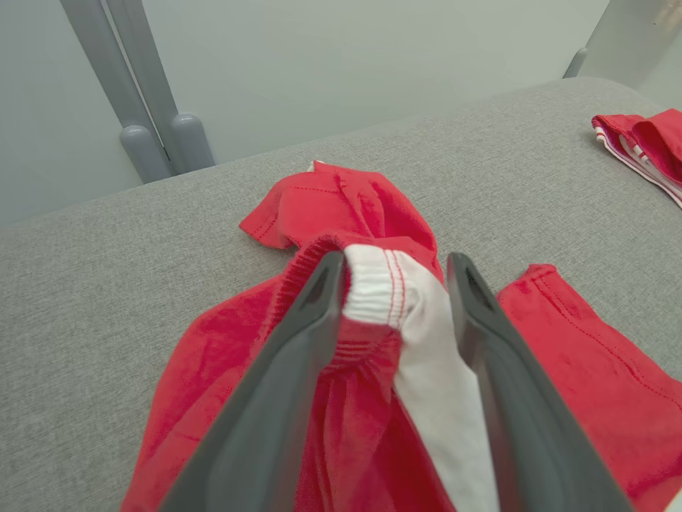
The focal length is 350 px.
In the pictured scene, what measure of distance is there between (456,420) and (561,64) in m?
1.011

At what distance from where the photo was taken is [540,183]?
0.272m

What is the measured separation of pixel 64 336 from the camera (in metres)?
0.187

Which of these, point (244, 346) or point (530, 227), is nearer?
point (244, 346)

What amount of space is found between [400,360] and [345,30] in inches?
21.51

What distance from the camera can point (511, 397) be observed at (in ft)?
0.204

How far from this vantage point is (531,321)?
0.621 feet

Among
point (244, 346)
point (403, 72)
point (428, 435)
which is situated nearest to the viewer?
point (428, 435)

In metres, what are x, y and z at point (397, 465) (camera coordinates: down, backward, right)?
(0.064, -0.106, 0.017)

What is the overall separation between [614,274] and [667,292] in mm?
40

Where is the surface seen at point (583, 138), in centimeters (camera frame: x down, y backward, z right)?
(-12.2, -32.4, 24.9)

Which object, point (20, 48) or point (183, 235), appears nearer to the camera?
point (183, 235)

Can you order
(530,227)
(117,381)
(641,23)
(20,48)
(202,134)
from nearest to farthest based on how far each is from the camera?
1. (117,381)
2. (530,227)
3. (20,48)
4. (202,134)
5. (641,23)

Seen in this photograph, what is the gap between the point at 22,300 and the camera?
20.0 centimetres

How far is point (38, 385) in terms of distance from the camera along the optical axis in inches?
6.81

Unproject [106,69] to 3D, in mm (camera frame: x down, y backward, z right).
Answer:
(-220, -425, -275)

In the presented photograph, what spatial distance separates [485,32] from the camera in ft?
2.019

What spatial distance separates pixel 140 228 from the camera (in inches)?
9.21

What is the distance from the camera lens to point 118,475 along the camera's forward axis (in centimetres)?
15.2

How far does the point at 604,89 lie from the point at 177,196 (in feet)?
1.743

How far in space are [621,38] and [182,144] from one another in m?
2.571

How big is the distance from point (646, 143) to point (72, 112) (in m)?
0.635
